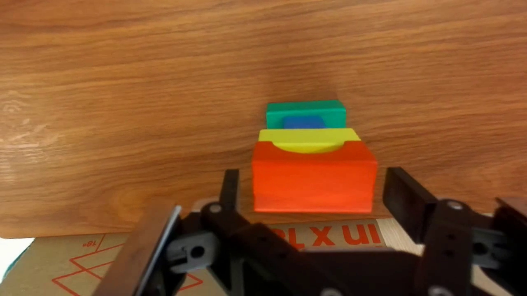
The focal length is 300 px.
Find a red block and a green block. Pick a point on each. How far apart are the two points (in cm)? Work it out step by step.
Red block: pixel (317, 182), depth ≈ 15.4 cm
Green block: pixel (328, 109), depth ≈ 22.5 cm
Difference in the image plane ≈ 5.1 cm
Depth difference = 22.5 − 15.4 = 7.1 cm
Straight-line distance = √(difference in the image plane² + depth difference²) = √(5.1² + 7.1²) = 8.7 cm
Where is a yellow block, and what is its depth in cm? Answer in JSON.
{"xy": [301, 141], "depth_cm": 17.5}
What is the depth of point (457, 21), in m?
0.23
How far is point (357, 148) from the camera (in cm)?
16.3
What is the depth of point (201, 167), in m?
0.28
